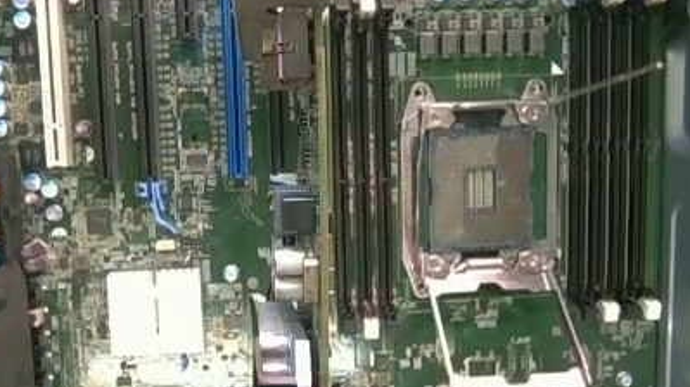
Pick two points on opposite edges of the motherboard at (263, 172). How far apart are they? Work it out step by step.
Actual span ≈ 30.3 cm
Opposite edges: (25, 190), (660, 143)
Span in pixels = sqrt((660 - 25)^2 + (190 - 143)^2) = 637 px
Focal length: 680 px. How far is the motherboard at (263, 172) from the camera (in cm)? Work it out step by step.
Distance from the camera = focal length * actual span / span in pixels = 680 * 30.3 / 637 = 32.3 cm
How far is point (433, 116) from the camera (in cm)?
31.9
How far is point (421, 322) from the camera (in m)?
0.33
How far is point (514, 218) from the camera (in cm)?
32.8
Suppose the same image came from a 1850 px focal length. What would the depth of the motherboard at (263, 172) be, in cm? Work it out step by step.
Distance from the camera = focal length * actual span / span in pixels = 1850 * 30.3 / 637 = 88.0 cm
